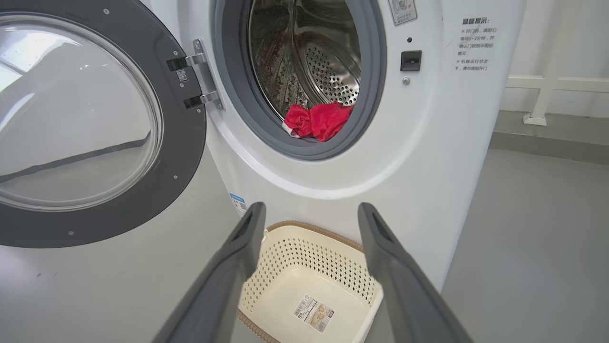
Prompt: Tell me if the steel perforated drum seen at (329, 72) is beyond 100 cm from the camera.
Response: no

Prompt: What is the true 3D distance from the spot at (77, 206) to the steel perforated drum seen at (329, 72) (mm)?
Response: 736 mm

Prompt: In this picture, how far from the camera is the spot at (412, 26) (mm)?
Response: 250 mm

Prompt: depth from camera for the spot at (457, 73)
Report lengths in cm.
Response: 23.6 cm

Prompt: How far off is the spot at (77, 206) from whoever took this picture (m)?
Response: 0.397 m

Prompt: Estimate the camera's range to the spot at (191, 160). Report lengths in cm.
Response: 52.3 cm

